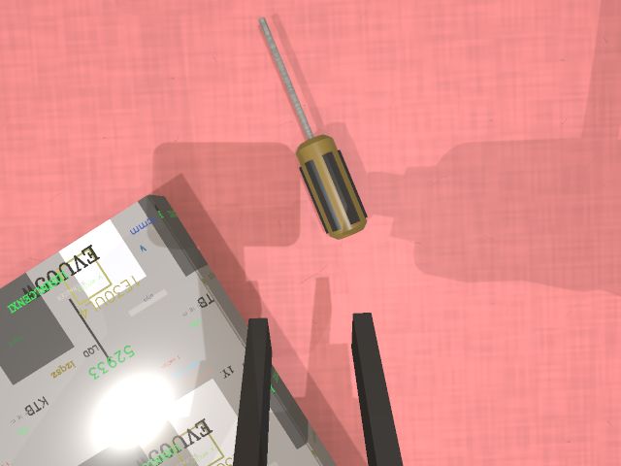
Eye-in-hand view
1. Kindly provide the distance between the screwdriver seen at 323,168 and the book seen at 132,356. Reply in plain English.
A straight line from the screwdriver seen at 323,168 to the book seen at 132,356 would be 13.2 cm long.
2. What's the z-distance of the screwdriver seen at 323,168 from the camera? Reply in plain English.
The depth of the screwdriver seen at 323,168 is 19.8 cm.
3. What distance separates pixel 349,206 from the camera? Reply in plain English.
From the look of it, pixel 349,206 is 19.8 cm from the camera.
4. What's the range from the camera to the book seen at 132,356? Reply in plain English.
The distance between the lens and the book seen at 132,356 is 20.2 cm.
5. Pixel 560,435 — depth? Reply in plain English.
The estimated depth of pixel 560,435 from the camera is 22.5 cm.
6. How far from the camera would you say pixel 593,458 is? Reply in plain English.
The picture puts pixel 593,458 at a depth of 22.6 cm.
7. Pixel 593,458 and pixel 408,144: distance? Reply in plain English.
From pixel 593,458 to pixel 408,144 it is 20.2 cm.
